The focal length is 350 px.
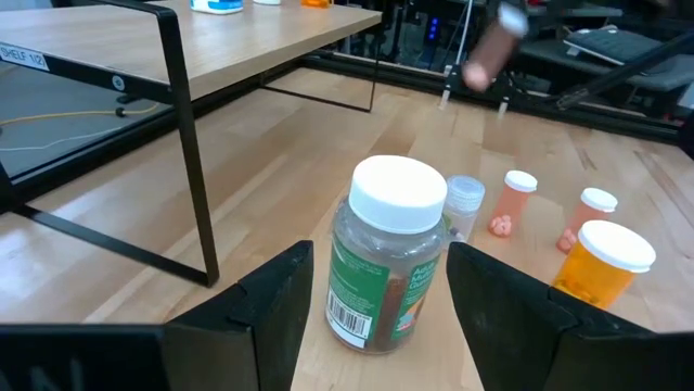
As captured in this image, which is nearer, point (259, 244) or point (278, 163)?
point (259, 244)

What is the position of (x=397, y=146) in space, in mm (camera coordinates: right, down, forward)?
(62, -69, 461)

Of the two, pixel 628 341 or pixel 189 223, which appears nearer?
pixel 628 341

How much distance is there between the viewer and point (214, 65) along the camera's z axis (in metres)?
0.203

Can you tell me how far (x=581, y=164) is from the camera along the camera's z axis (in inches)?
18.74

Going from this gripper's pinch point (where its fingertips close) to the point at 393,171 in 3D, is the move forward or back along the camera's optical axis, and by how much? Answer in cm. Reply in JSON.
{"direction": "forward", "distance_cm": 7.9}

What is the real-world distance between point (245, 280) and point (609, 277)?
257 mm

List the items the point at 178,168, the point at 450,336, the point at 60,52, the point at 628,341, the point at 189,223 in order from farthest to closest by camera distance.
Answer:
the point at 178,168
the point at 189,223
the point at 450,336
the point at 60,52
the point at 628,341

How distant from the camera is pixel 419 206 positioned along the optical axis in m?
0.168

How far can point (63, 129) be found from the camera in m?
0.382

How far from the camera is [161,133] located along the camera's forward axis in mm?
417

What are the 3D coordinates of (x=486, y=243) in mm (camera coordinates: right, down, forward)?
(125, 41, 322)

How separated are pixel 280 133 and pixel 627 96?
658 mm

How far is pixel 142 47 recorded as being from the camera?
0.215 meters

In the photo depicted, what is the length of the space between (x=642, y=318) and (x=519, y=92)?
45.9 cm

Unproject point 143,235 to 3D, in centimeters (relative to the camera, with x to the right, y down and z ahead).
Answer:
(-16.8, 2.9, 28.4)

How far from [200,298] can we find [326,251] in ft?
0.332

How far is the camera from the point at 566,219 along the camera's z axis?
36.6 cm

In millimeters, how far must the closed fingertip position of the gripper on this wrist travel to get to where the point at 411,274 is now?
82

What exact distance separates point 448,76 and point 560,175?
308 millimetres

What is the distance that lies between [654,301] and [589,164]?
247mm

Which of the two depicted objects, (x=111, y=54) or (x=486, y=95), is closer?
(x=111, y=54)

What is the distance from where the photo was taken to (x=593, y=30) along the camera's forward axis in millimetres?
822

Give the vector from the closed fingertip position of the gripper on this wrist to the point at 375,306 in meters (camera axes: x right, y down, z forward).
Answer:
(0.004, 0.041, 0.086)

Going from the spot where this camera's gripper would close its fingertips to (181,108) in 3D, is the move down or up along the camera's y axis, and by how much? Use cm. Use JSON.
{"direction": "up", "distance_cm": 6.5}

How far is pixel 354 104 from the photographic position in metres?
0.562

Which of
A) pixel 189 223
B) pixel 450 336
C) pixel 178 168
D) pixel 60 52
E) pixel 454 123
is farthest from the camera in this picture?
pixel 454 123
